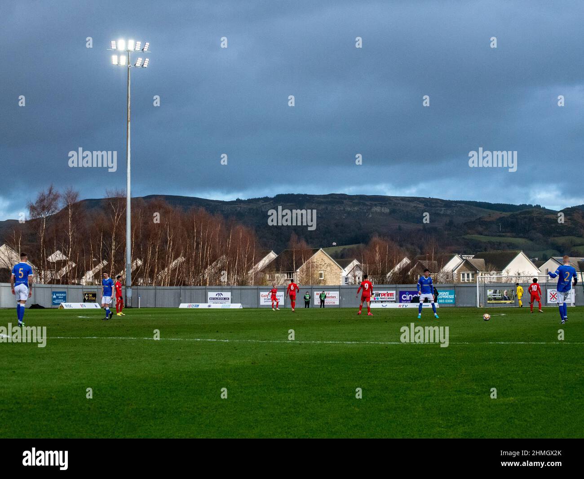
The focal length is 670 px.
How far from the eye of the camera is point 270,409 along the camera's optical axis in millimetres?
7531

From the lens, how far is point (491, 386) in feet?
29.1

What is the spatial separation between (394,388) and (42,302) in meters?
57.3

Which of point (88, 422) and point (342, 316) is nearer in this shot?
point (88, 422)

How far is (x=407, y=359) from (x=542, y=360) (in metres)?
2.32

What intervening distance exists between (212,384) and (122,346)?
6411mm

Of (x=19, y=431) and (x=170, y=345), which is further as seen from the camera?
(x=170, y=345)

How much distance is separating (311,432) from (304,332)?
13606mm

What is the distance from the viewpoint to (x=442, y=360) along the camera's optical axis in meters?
11.9

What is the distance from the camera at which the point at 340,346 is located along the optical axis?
1493 cm

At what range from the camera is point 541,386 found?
891 cm

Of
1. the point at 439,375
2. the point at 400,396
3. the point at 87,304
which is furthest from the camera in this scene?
the point at 87,304

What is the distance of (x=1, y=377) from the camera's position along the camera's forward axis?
9.95 meters

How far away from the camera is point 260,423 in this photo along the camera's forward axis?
22.5 ft

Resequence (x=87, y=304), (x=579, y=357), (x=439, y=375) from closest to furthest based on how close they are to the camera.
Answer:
(x=439, y=375)
(x=579, y=357)
(x=87, y=304)

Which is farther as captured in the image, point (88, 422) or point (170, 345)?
point (170, 345)

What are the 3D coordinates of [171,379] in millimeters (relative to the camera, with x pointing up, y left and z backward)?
(-2045, 1759, -9797)

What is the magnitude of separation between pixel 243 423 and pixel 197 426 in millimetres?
465

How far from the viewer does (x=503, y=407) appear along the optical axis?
7523 mm

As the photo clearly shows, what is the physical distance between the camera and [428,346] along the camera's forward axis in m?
14.4

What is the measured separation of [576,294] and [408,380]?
183 ft

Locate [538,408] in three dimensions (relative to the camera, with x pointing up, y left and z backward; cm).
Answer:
(-189, -277, -751)

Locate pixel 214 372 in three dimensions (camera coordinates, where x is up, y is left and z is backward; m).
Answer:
(-2.09, 1.23, -10.54)
